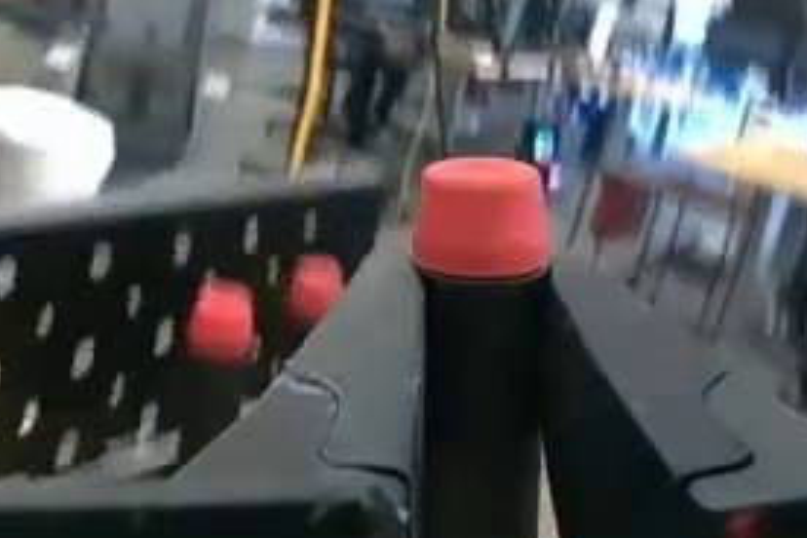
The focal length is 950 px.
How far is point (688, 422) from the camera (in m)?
0.07
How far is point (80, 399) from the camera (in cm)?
22.9
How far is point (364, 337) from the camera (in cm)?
8.1
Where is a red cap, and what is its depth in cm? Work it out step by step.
Position in the image: (480, 220)
Edge pixels: (419, 217), (548, 217)
Apparent size = 548 - 419 = 129 px
True size: about 1.3 cm
Depth = focal length * true size / apparent size = 950 * 1.3 / 129 = 9.6 cm
